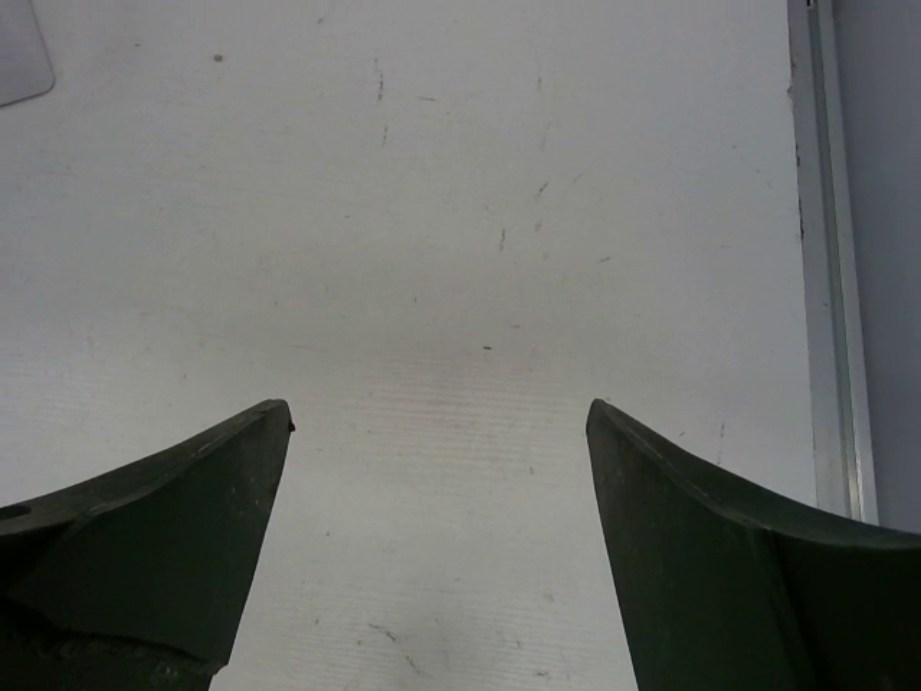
Is it a move to the right to line the TCP up with the metal rail @ x=828, y=259?
Answer:
Yes.
Range to the metal rail @ x=828, y=259?
Answer:
Close to 356 mm.
